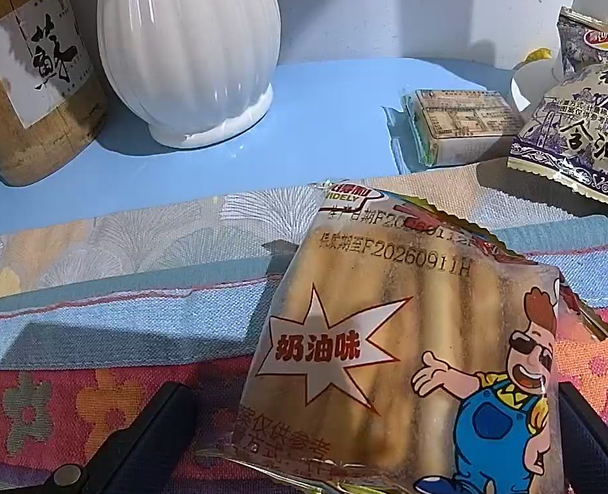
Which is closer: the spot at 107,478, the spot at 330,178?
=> The spot at 107,478.
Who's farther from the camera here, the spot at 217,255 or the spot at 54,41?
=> The spot at 54,41.
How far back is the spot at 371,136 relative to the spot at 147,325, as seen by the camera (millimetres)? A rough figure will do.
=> 67 mm.
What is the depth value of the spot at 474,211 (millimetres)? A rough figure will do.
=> 148 mm.
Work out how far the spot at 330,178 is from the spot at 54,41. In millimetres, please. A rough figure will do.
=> 181 mm.
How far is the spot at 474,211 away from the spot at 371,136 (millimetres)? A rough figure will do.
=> 69 mm.
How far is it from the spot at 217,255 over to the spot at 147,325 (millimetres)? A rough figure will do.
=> 40 mm.
